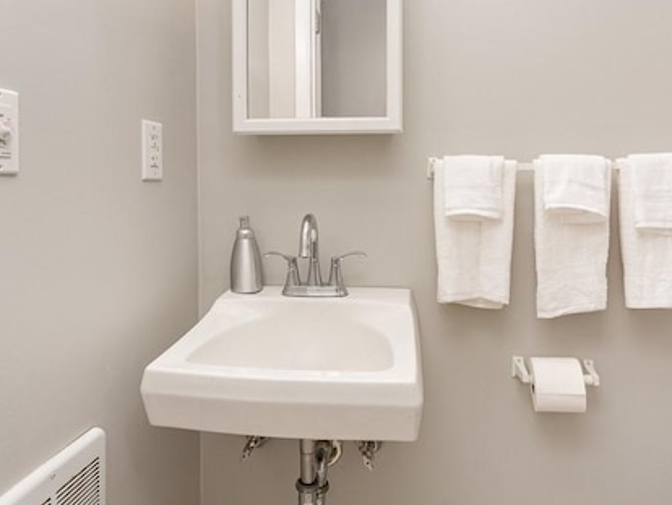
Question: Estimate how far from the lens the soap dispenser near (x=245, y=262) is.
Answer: 49.3 in

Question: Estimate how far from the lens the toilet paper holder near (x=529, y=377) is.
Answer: 47.2 in

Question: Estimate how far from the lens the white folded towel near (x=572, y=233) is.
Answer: 46.3 in

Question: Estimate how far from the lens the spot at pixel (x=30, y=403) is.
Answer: 31.6 in

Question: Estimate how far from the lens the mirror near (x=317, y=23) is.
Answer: 48.6 in

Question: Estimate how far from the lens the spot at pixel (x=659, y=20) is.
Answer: 47.6 in

